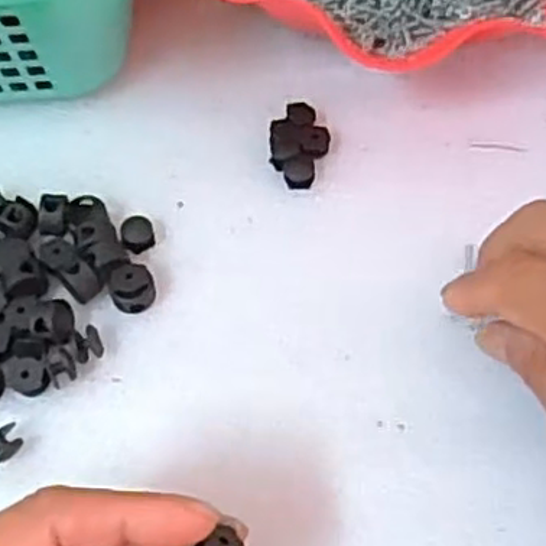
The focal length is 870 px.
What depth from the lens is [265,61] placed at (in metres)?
0.408

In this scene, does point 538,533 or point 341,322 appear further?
point 341,322

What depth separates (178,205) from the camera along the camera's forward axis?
370 millimetres

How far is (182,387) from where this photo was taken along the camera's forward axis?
13.23 inches

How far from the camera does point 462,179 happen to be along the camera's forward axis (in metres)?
0.370

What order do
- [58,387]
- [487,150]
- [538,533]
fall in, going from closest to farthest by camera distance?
[538,533] → [58,387] → [487,150]

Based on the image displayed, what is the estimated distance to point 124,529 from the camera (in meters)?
0.238

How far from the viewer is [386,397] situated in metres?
0.328

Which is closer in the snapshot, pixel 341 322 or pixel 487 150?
pixel 341 322

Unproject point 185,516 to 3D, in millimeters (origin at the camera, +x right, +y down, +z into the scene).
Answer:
(-24, 65, 244)

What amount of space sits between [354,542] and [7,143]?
8.73 inches

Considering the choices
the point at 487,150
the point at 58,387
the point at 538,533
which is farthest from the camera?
the point at 487,150

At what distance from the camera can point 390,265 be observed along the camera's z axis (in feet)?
1.156

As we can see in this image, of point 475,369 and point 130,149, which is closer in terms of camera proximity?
point 475,369

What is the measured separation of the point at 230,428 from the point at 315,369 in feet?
0.126

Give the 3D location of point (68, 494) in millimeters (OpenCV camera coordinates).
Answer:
(-54, 58, 239)

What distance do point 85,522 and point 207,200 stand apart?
0.167 meters

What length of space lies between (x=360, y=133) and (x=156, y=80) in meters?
0.099

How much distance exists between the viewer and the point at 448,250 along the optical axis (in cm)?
35.2

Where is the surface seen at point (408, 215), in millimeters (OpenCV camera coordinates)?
(56, -24, 362)

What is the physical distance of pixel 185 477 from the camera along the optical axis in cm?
32.2

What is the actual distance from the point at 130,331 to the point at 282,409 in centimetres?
6.7

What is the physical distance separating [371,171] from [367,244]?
37 millimetres
